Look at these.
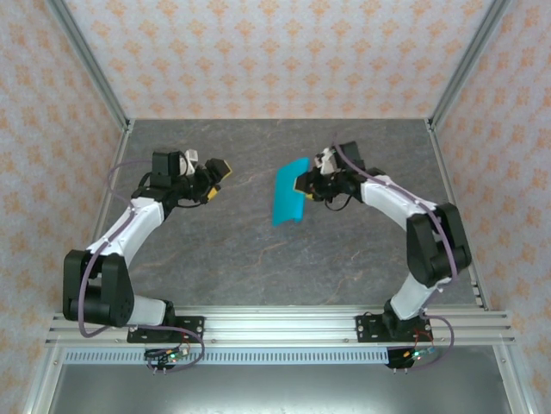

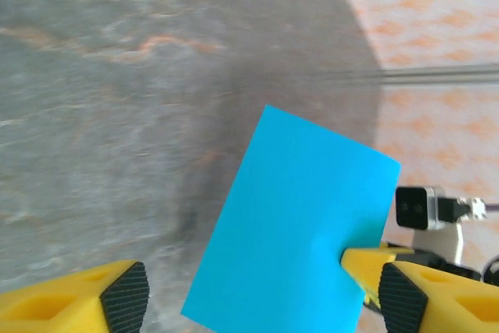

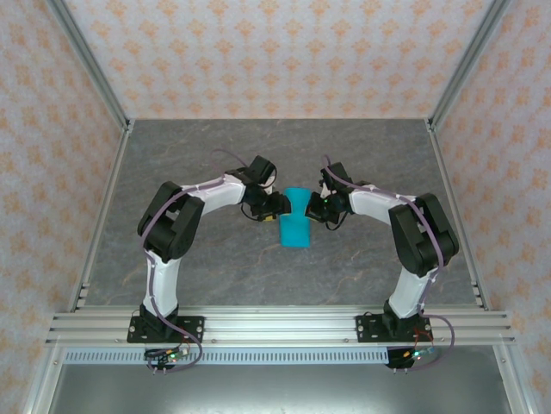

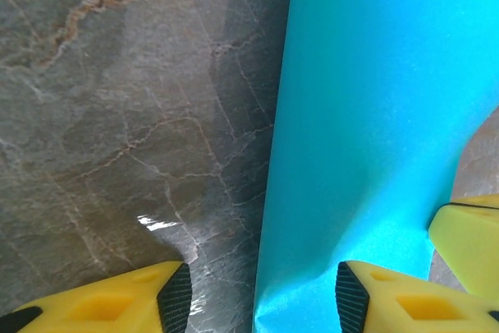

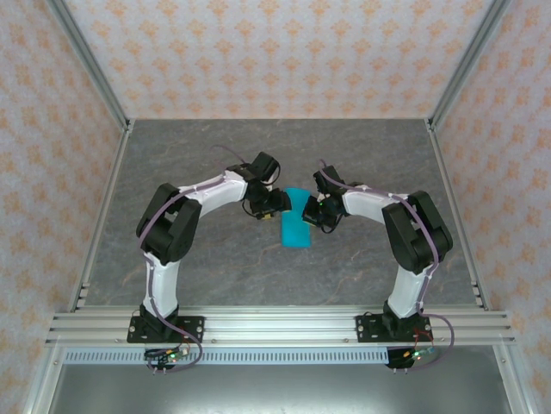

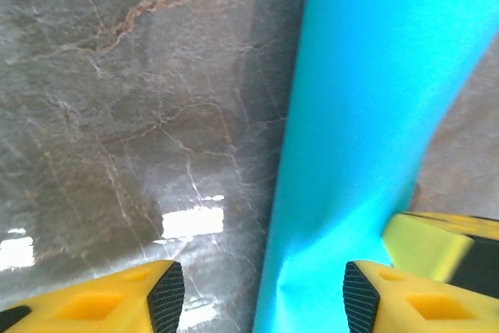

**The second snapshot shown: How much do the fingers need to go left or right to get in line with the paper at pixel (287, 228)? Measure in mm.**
right 20

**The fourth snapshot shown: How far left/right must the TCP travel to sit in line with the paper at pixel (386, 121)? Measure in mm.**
right 33

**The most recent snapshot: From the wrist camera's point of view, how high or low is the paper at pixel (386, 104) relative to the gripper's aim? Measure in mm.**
up 36

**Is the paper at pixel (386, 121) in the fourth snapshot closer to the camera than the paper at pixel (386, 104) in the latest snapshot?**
Yes.

